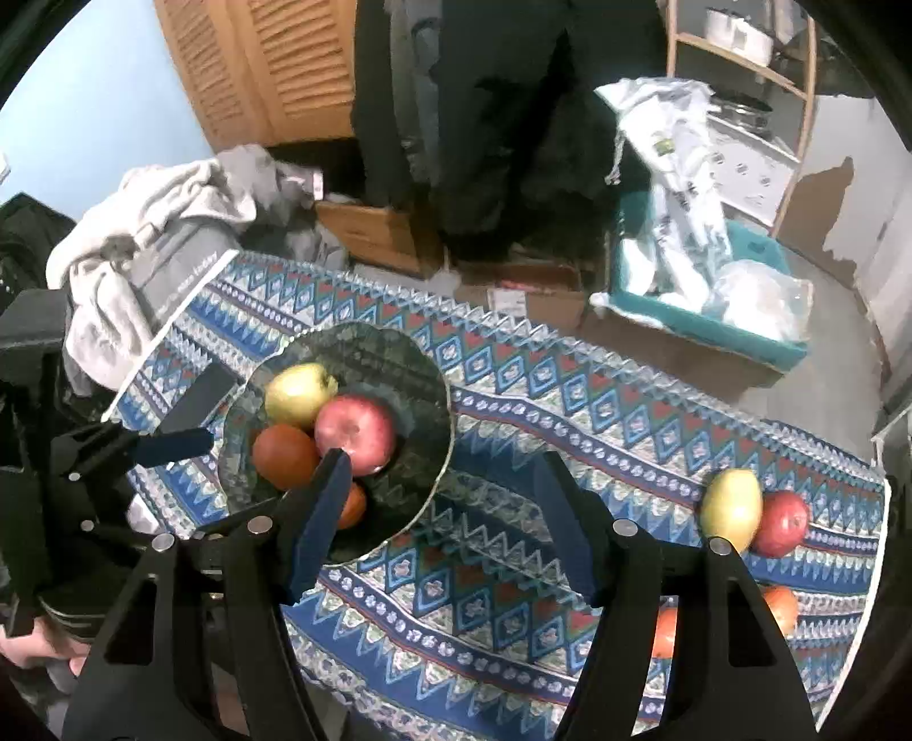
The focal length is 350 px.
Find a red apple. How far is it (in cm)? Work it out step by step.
Position in the image: (353, 423)
Edges: (320, 410), (391, 455)
Span in the image = √((391 − 320)² + (455 − 410)²) = 84 px
Real span ≈ 7.2 cm
Distance = focal length × real span ÷ span in the image = 350 × 7.2 ÷ 84 = 30.0 cm
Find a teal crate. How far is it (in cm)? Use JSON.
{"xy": [739, 338], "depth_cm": 35.4}
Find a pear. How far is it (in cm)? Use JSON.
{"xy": [723, 516], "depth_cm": 20.2}
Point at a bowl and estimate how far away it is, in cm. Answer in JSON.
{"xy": [378, 363], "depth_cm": 37.9}
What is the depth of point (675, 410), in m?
0.283
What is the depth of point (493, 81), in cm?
33.3
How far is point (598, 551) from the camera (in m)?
0.065
